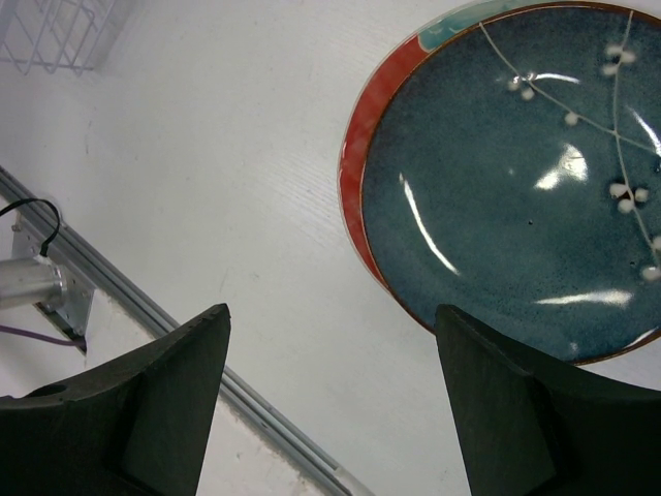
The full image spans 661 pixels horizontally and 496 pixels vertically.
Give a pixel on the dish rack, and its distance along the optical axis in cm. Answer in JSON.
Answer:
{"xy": [57, 30], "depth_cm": 49.8}

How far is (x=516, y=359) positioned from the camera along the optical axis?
0.091 meters

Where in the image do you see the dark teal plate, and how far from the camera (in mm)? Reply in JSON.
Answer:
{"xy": [515, 186], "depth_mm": 255}

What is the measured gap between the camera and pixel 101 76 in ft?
1.542

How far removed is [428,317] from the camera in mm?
276

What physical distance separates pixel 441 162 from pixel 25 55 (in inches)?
23.25

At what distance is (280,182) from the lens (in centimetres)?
36.9

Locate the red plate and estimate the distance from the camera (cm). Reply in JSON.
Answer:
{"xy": [356, 155], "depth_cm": 30.3}

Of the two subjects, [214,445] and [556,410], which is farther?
[214,445]

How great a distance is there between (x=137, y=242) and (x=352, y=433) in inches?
12.93

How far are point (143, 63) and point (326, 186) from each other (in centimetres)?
26.2

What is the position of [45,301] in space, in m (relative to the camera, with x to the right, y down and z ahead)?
(-0.411, 0.072, 0.571)

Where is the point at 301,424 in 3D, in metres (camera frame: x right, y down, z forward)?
(-0.034, 0.172, 0.402)

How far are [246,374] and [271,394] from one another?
3.5 centimetres

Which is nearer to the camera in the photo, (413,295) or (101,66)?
(413,295)

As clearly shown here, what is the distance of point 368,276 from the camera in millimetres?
340

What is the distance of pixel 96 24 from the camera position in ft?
1.509

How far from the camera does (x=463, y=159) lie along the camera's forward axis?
26.7 cm

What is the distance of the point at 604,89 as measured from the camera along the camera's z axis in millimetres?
220

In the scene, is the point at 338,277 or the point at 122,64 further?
the point at 122,64
